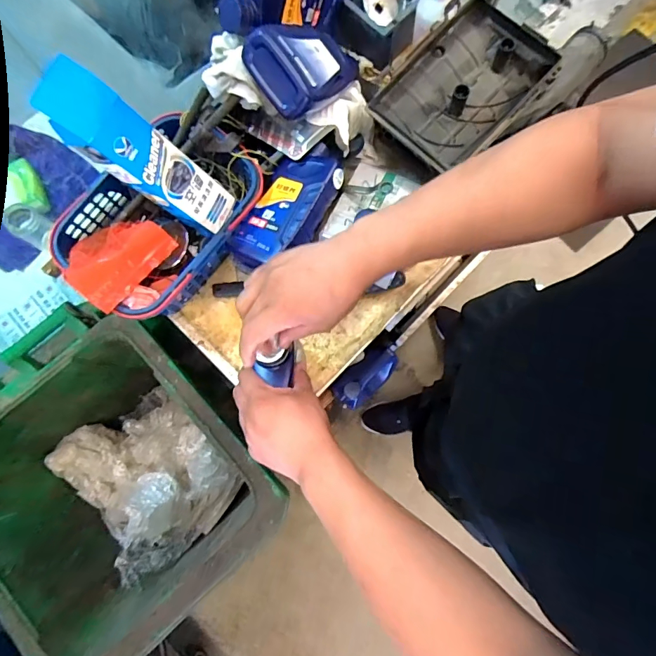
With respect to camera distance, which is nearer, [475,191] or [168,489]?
[475,191]

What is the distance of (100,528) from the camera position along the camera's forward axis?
3.211 feet

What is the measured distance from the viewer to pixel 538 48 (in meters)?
0.686

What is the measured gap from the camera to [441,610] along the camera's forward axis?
343 mm

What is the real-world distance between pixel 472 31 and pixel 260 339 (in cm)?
67.4

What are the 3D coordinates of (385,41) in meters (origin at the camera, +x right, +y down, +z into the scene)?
(0.102, -0.503, 0.724)

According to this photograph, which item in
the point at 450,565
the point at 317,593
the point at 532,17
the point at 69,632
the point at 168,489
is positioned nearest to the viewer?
the point at 450,565

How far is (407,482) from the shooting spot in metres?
1.453

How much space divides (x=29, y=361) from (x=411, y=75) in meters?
0.837

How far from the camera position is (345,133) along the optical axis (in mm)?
723

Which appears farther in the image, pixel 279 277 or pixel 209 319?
pixel 209 319

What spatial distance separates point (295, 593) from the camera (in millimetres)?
1380

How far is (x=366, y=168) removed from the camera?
708 millimetres

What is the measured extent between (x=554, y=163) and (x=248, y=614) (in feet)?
5.004

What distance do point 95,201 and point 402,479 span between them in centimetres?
125.6

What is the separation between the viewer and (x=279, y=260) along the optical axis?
16.97 inches

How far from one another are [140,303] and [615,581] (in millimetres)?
623

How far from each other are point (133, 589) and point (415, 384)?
3.419 ft

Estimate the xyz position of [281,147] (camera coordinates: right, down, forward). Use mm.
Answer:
(-77, -297, 677)

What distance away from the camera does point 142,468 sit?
99.2 cm

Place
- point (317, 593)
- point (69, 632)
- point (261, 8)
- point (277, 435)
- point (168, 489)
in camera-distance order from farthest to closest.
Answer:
point (317, 593)
point (168, 489)
point (69, 632)
point (261, 8)
point (277, 435)

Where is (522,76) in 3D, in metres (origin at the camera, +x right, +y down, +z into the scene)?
(0.339, -0.438, 0.719)

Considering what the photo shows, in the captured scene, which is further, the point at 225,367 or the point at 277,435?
the point at 225,367
